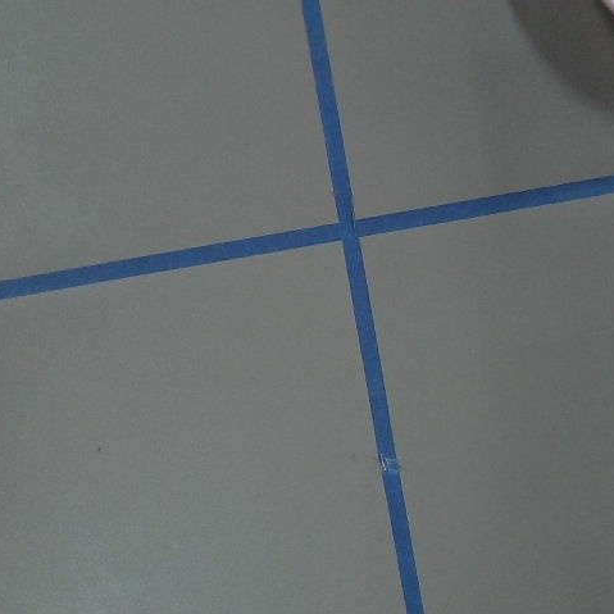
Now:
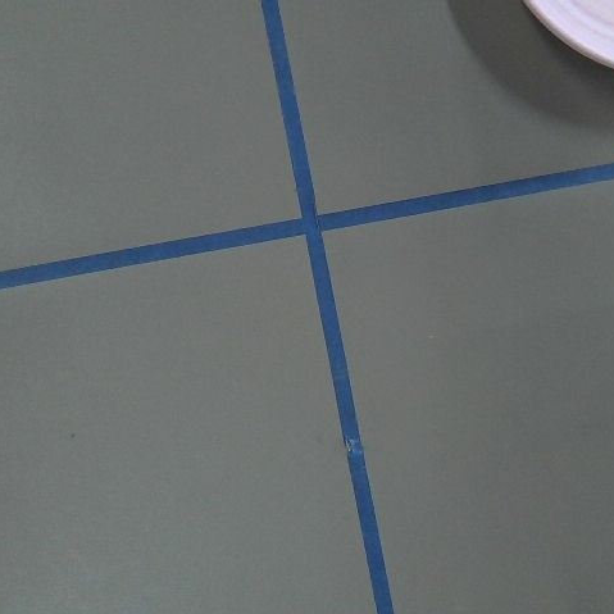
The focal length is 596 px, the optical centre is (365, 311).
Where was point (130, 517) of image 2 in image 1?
[158, 532]
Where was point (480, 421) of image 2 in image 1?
[524, 440]
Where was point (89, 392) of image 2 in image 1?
[115, 404]
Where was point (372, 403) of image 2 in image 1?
[410, 420]
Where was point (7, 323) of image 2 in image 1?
[30, 331]
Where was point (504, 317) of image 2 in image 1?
[553, 331]
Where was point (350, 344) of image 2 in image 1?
[388, 357]
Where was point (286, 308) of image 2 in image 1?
[321, 319]
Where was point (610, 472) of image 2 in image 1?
out of view
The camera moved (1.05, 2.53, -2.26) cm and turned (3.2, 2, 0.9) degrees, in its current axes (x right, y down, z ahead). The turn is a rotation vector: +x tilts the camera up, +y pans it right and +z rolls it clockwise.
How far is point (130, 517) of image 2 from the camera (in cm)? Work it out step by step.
Same point in image 1: (158, 532)
Lens distortion: small
Corrected for the turn = (158, 532) rotated by (-3.2, -2, -0.9) degrees = (133, 577)
Shift in y = 577 - 517 = 60 px
Pixels from centre = 577 - 311 = 266 px
Depth = (focal length * move down - pixels from centre * move ahead) / shift = (596 * 2.53 - 266 * (-2.26)) / 60 = (1507.88 - (-601.16)) / 60 = 2109.04 / 60 = 35.2 cm
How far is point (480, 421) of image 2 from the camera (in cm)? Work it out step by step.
Same point in image 1: (524, 440)
Lens distortion: small
Corrected for the turn = (524, 440) rotated by (-3.2, -2, -0.9) degrees = (506, 472)
Shift in y = 472 - 421 = 51 px
Pixels from centre = 472 - 311 = 161 px
Depth = (focal length * move down - pixels from centre * move ahead) / shift = (596 * 2.53 - 161 * (-2.26)) / 51 = (1507.88 - (-363.86)) / 51 = 1871.74 / 51 = 36.7 cm
